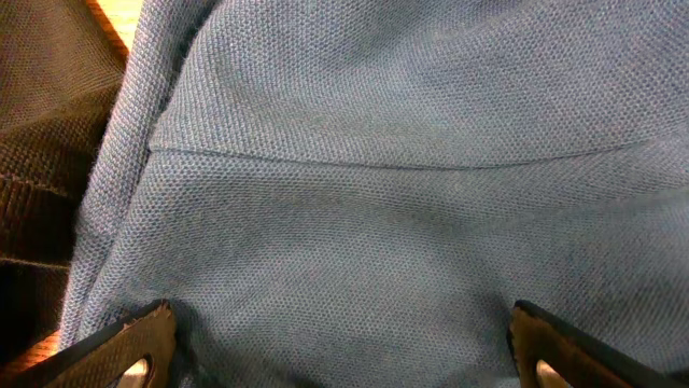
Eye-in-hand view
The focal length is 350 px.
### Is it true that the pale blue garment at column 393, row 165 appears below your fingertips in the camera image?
No.

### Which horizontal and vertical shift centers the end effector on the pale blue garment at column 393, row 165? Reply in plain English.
It needs 1.4 centimeters to the right and 3.7 centimeters up.

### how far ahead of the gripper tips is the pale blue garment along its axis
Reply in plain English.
1.9 centimeters ahead.

